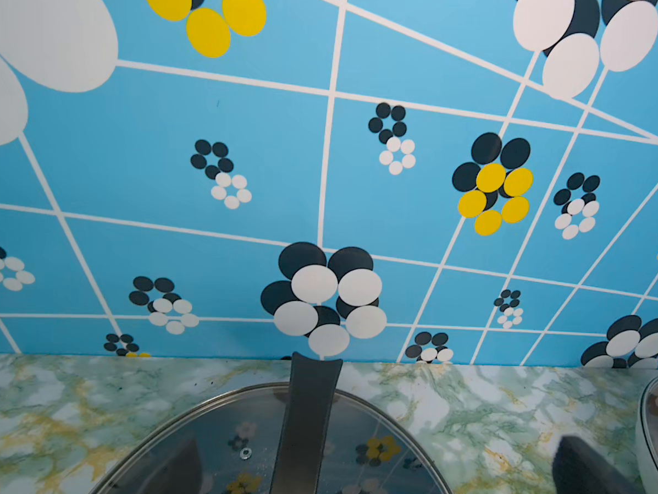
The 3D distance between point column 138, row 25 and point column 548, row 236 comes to 47cm.
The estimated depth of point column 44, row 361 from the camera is 48cm.
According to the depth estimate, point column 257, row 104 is 34cm from the camera.
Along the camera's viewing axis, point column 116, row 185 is 38cm out.
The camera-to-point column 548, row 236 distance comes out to 44cm.
